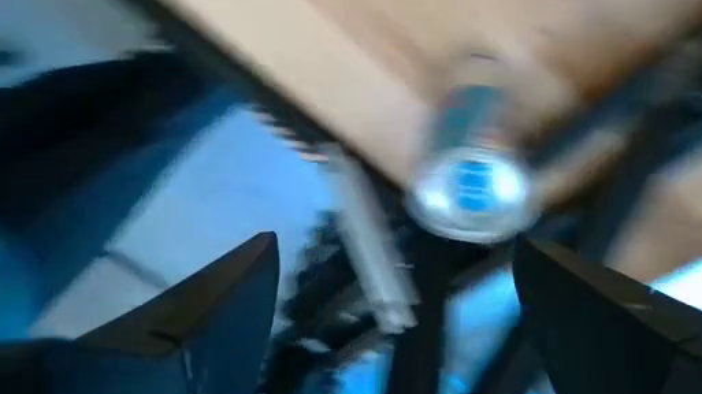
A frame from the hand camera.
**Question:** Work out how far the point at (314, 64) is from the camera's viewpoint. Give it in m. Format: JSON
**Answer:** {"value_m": 0.334}

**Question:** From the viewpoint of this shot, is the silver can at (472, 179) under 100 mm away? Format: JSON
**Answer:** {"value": false}

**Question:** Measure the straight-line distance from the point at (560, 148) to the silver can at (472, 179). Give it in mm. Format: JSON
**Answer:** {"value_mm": 140}

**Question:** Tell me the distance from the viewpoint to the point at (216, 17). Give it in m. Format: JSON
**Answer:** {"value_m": 0.332}

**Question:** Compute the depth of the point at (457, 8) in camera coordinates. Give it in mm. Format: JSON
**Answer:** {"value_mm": 282}

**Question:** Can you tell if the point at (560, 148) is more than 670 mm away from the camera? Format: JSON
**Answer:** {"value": false}

